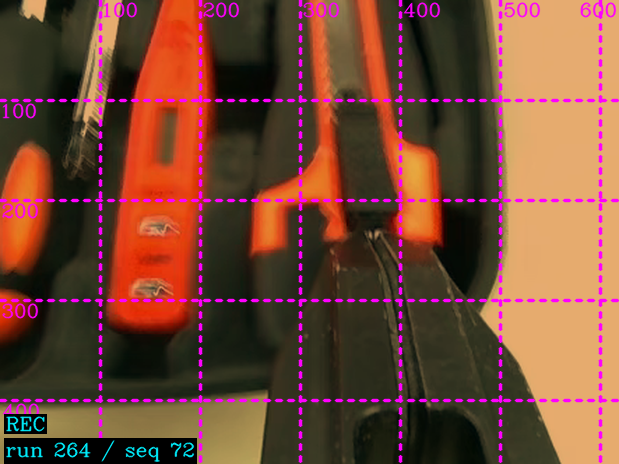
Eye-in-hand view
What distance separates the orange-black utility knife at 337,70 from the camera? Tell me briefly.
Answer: About 126 mm.
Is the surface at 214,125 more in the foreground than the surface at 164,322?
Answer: No
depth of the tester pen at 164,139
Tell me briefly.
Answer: About 131 mm.
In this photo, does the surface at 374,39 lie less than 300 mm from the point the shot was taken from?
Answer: Yes
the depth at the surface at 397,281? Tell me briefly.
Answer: Approximately 74 mm.
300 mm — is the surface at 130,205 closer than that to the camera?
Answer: Yes
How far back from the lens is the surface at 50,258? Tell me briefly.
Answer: It's roughly 127 mm from the lens.
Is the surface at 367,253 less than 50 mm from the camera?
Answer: No
